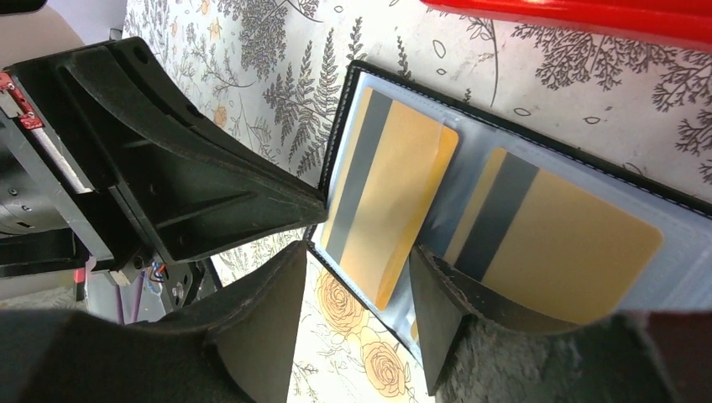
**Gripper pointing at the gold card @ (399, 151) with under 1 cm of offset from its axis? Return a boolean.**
false

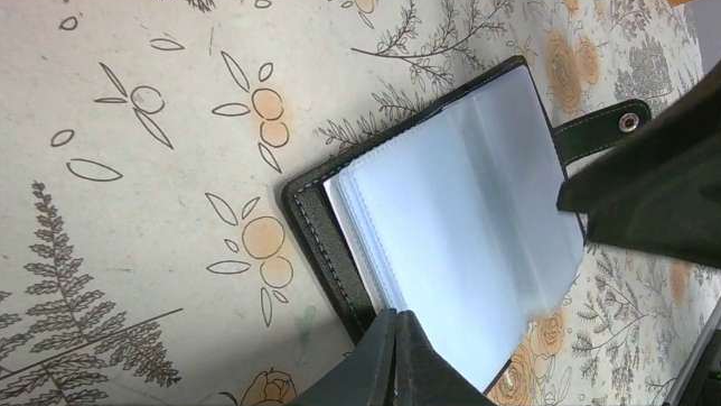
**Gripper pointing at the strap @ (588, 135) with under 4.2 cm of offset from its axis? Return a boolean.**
false

